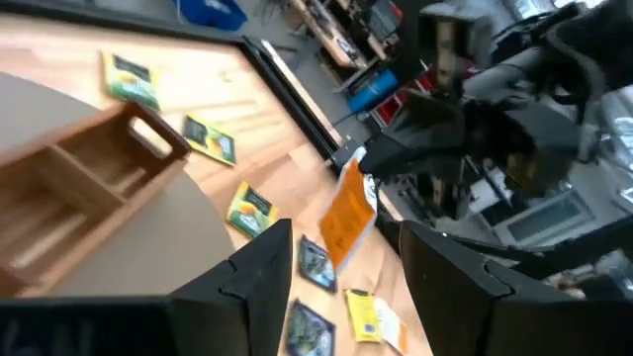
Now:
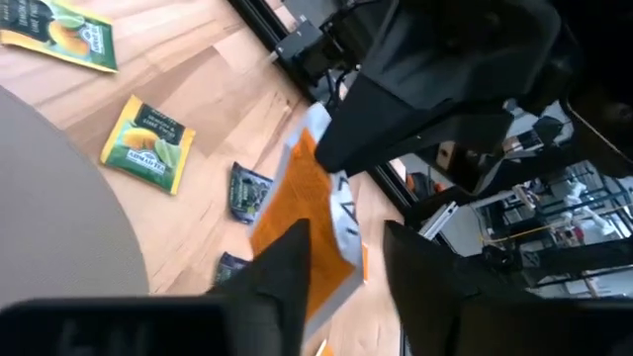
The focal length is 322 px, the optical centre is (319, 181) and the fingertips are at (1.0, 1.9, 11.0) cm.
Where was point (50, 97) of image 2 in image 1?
[203, 177]
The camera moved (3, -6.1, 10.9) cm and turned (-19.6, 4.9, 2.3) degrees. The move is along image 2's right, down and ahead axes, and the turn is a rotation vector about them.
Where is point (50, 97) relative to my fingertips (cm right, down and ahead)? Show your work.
Match in image 1: (203, 177)
Lens distortion: small
With the camera's turn undone = (203, 177) rotated by (19.6, -4.9, -2.3) degrees = (159, 65)
Parallax in x = 159 - 50 = 109 px
Pixels from centre = 159 - 319 = -160 px
Depth = (focal length * move right - pixels from centre * move ahead) / parallax = (322 * 3 - (-160) * 10.9) / 109 = (966 - (-1744)) / 109 = 2710 / 109 = 24.9 cm
Right of the camera ≈ -21.1 cm
Down from the camera ≈ -6.6 cm
Offset = (right, down, depth) - fingertips = (-21.1, -6.6, 24.9) - (1.0, 1.9, 11.0) = (-22.1, -8.5, 13.9) cm
Between the fingers? no
